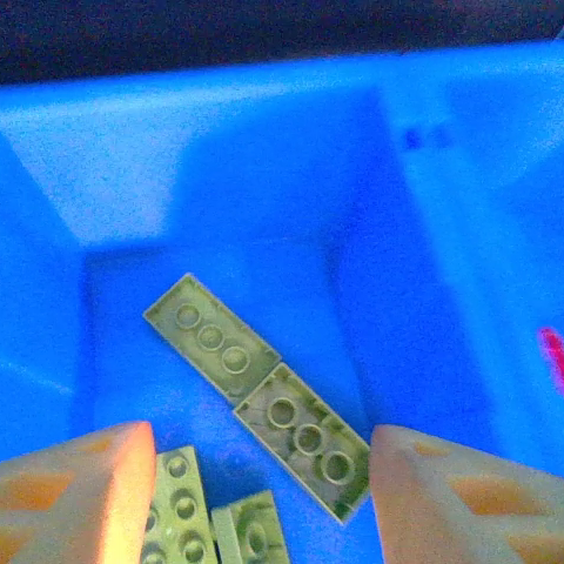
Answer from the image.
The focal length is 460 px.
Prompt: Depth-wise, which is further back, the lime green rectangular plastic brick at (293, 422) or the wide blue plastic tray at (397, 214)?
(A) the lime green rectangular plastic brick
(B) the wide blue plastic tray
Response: (A)

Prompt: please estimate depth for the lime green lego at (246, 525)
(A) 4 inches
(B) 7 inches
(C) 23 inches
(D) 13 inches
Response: (B)

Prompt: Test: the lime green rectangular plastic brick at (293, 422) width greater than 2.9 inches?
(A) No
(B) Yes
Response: (A)

